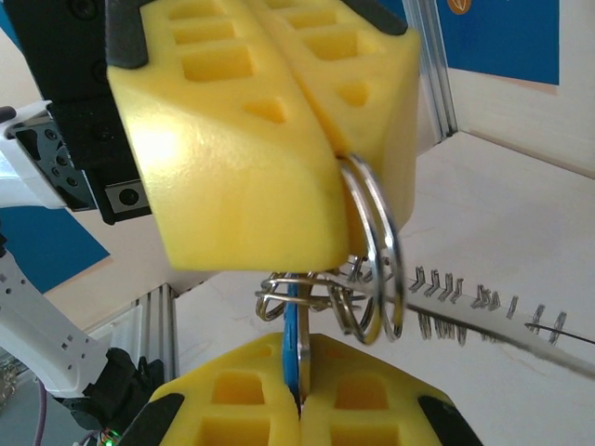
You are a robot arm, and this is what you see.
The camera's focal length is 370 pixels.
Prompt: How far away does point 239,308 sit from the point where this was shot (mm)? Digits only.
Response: 655

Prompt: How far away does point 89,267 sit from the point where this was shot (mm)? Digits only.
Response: 734

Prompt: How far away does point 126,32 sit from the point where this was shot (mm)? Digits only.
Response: 62

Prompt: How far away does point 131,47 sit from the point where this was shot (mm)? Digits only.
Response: 58

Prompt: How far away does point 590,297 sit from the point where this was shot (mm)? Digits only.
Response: 416

